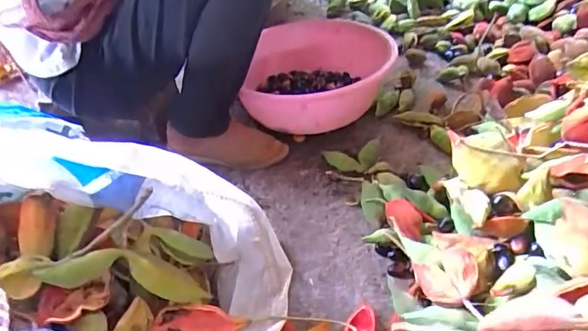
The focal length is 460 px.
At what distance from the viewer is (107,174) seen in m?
0.513

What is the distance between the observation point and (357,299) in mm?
624

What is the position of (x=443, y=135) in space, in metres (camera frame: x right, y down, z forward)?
(0.278, -0.053, 0.852)

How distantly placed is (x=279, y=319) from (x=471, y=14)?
91.5 cm

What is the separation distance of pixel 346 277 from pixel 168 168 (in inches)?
12.47

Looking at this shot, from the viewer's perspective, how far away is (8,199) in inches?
20.65

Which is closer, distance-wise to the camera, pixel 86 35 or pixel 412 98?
pixel 86 35

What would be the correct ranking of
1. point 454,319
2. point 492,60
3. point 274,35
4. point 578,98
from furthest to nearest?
point 492,60
point 274,35
point 578,98
point 454,319

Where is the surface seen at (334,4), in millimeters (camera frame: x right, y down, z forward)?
(124, -481, 1428)

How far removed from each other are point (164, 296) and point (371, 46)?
0.678 meters

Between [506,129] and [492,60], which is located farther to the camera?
[492,60]

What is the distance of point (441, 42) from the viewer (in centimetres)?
108.5

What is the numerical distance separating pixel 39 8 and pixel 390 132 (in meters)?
0.602

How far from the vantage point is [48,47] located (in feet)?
2.236

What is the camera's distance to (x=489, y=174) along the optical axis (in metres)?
0.551

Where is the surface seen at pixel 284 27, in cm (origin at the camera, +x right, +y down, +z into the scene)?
(-1.7, -26.1, 90.7)

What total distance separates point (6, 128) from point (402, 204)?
504 mm

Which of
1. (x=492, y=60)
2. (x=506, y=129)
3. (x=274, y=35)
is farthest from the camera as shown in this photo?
(x=492, y=60)

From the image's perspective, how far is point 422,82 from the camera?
3.248ft

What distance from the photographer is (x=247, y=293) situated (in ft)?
1.823

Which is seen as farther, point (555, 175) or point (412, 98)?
point (412, 98)

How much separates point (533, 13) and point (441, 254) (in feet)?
2.583

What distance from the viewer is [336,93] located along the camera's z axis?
751 mm
